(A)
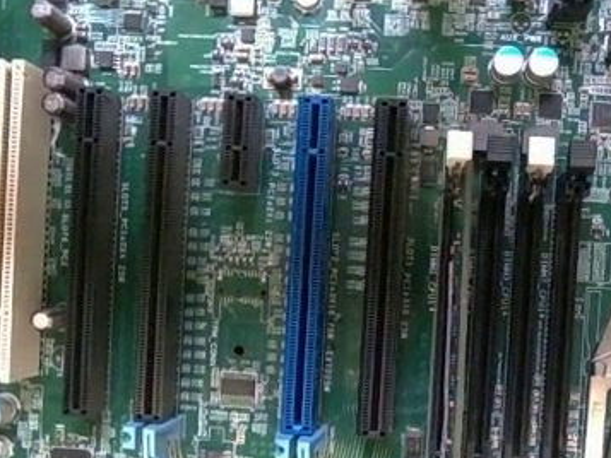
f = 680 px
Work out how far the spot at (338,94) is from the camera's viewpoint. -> 7.6 inches
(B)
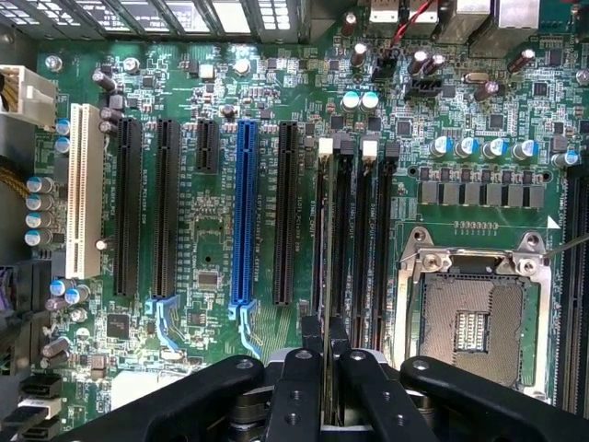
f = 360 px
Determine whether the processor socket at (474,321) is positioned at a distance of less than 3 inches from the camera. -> no
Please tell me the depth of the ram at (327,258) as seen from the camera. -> 6.8 inches
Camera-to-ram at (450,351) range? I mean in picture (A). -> 7.0 inches
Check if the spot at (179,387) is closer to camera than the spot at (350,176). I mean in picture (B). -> yes
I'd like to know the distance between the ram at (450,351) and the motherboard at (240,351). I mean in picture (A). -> 2.3 inches
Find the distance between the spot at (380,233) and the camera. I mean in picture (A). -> 7.0 inches
